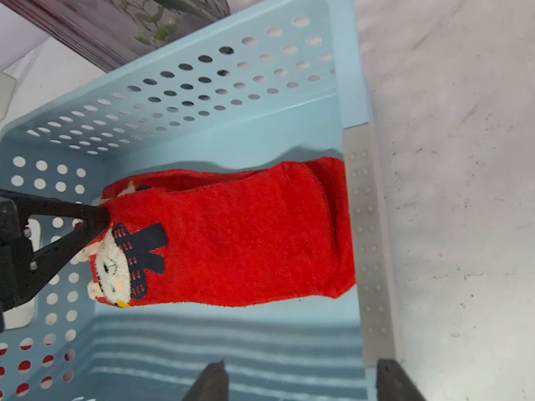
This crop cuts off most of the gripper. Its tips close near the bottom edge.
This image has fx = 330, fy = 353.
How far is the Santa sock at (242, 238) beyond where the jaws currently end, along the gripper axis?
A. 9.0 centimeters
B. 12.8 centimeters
B.
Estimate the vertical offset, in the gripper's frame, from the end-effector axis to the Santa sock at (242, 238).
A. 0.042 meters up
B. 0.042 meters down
B.
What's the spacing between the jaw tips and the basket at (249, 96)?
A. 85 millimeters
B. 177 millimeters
B.
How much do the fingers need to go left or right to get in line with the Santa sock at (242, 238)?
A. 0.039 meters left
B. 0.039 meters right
A.
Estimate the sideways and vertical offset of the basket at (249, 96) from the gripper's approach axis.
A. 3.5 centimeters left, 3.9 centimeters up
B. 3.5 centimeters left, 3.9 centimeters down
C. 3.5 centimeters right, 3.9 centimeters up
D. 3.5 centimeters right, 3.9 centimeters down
A.
